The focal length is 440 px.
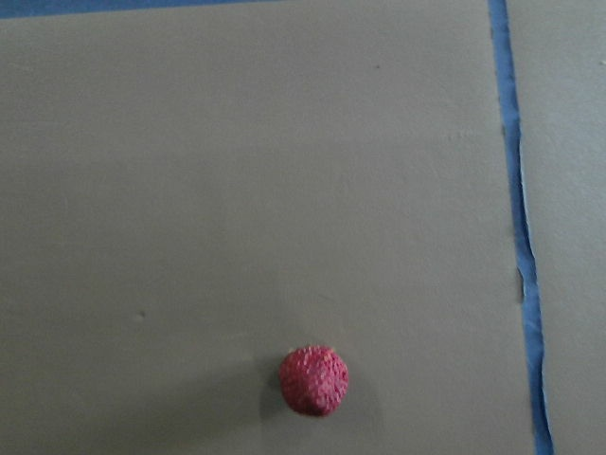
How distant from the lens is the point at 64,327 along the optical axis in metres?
0.22

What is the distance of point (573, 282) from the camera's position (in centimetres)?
22.5

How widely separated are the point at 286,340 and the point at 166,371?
2.39 inches

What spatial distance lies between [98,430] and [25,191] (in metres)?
0.12

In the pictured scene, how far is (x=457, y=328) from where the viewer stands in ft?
0.73

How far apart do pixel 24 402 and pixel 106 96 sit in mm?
156

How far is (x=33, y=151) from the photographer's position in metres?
0.22

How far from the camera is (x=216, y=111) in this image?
22.4 centimetres

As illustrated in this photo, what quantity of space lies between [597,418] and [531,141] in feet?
0.47

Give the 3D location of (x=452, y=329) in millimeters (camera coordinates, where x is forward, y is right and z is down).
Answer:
(222, 75, 50)

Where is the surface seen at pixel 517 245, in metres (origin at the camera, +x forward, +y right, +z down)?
(0.225, 0.109, 0.008)

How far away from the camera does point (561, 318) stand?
0.22 m

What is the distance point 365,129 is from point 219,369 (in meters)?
0.14

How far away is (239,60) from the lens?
0.740 feet

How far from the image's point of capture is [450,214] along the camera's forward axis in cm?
22.5

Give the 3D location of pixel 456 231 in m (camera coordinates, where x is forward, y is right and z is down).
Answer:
(0.224, 0.078, 0.001)

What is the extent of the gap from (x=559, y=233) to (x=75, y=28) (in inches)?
10.58

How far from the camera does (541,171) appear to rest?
0.746 ft
